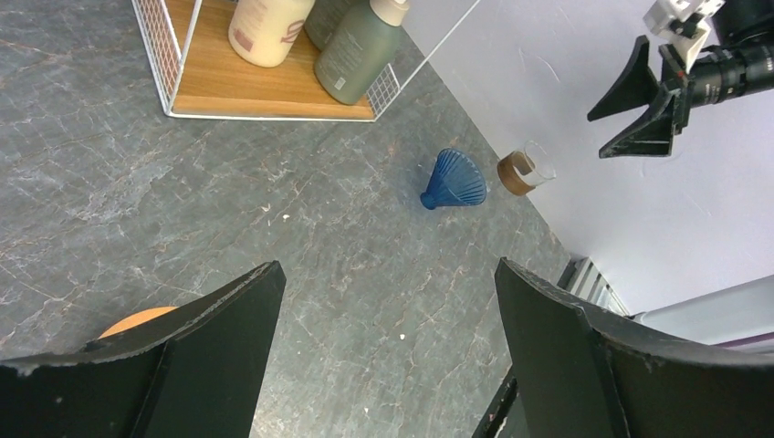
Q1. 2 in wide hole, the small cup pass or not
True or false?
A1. False.

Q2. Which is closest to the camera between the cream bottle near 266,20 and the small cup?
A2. The cream bottle.

